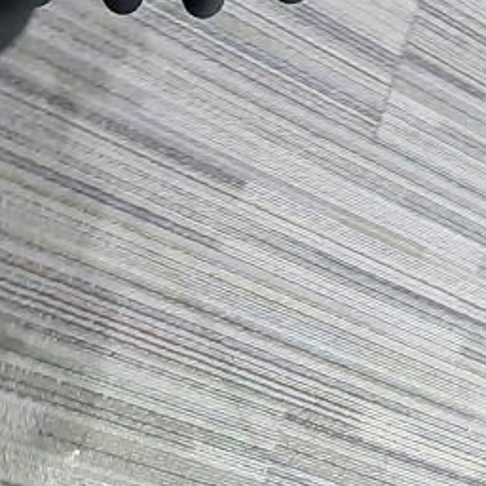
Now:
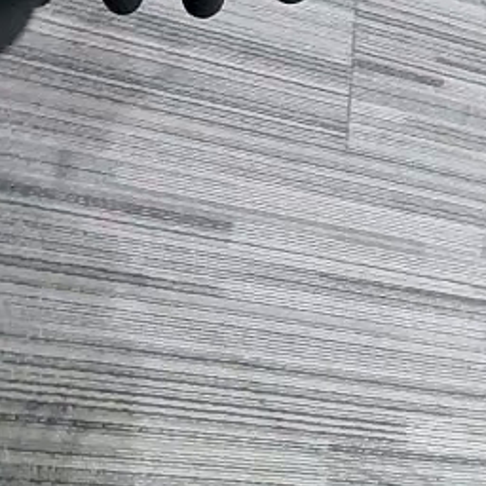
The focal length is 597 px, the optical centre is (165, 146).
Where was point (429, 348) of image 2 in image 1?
[403, 347]
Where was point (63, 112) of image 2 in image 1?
[106, 31]
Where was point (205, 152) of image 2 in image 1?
[236, 107]
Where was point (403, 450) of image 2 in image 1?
[354, 436]
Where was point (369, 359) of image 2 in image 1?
[343, 344]
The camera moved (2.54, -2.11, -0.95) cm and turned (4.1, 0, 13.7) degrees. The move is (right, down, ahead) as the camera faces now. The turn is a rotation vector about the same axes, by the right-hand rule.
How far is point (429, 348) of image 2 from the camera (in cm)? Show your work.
In image 1: (403, 347)
Lens distortion: small
Without the rotation = (403, 347) rotated by (-4.1, 0, -13.7) degrees = (456, 331)
Parallax in x = 456 - 429 = 27 px
Pixels from centre = 456 - 165 = 291 px
Depth = (focal length × move right - pixels from centre × move ahead) / parallax = (597 × 2.54 - 291 × (-0.95)) / 27 = (1516.38 - (-276.45)) / 27 = 1792.83 / 27 = 66.4 cm
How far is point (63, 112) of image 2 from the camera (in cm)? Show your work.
In image 1: (106, 31)
Lens distortion: small
Without the rotation = (106, 31) rotated by (-4.1, 0, -13.7) degrees = (86, 91)
Parallax in x = 86 - 63 = 23 px
Pixels from centre = 86 - 165 = -79 px
Depth = (focal length × move right - pixels from centre × move ahead) / parallax = (597 × 2.54 - (-79) × (-0.95)) / 23 = (1516.38 - 75.05) / 23 = 1441.33 / 23 = 62.7 cm
